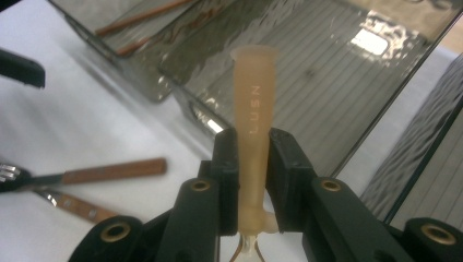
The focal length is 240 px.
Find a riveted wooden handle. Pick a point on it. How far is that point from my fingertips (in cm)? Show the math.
Where the fingertips would meet: at (249, 144), depth ≈ 11.2 cm
Riveted wooden handle: at (153, 166), depth ≈ 22.2 cm
Ahead = object depth − fingertip depth = 22.2 − 11.2 = 11.0 cm
Right of the fingertips ≈ -8.1 cm
Down from the fingertips ≈ 2.7 cm
Straight-line distance = √(ahead² + right² + down²) = √(11.0² + (-8.1)² + 2.7²) = 13.9 cm
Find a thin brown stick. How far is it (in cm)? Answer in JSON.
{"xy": [128, 22], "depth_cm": 30.9}
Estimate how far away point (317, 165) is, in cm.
22.3
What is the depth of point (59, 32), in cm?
31.9
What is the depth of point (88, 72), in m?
0.287
